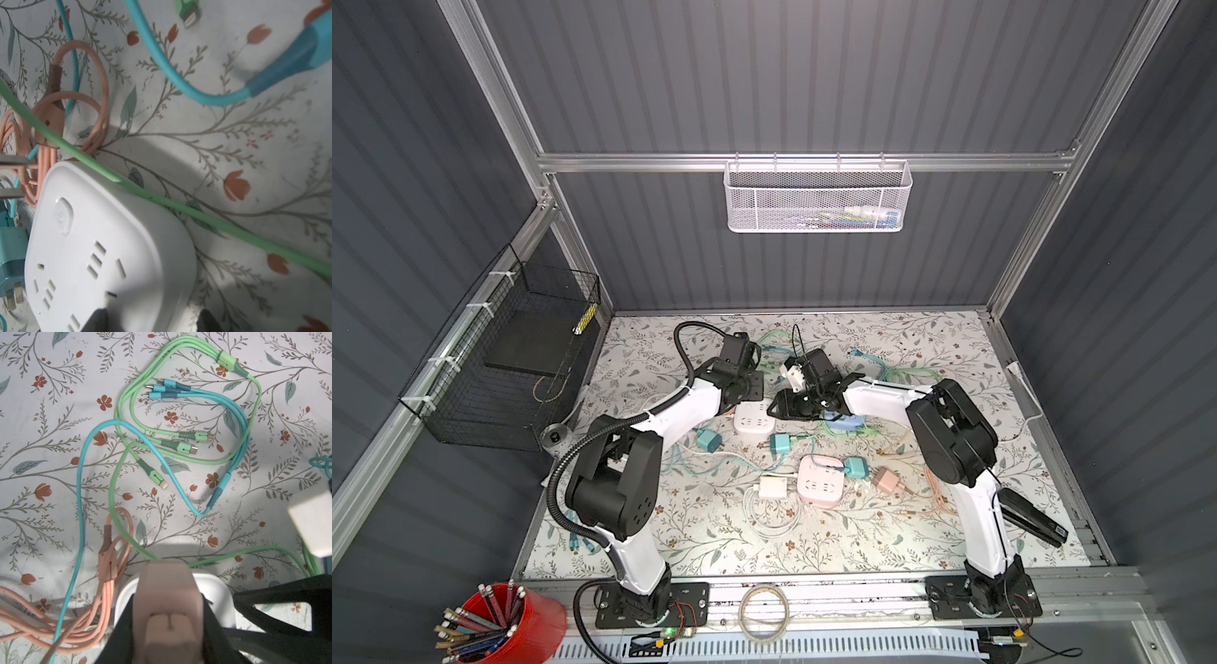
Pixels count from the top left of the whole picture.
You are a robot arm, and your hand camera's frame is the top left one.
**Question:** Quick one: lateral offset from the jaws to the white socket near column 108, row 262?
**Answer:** 1.8 cm to the left.

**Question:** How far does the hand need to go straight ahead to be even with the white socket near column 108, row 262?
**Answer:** About 1.1 cm.

